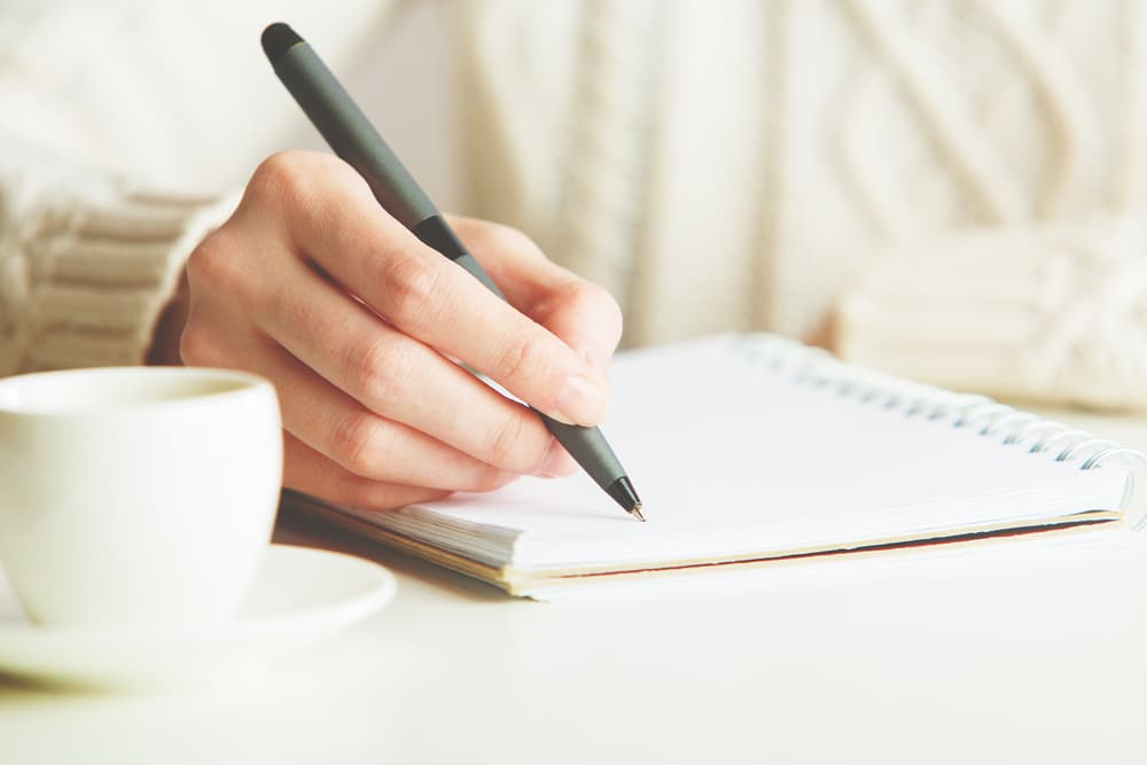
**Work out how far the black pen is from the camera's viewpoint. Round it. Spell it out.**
sixteen inches

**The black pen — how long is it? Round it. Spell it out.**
five inches

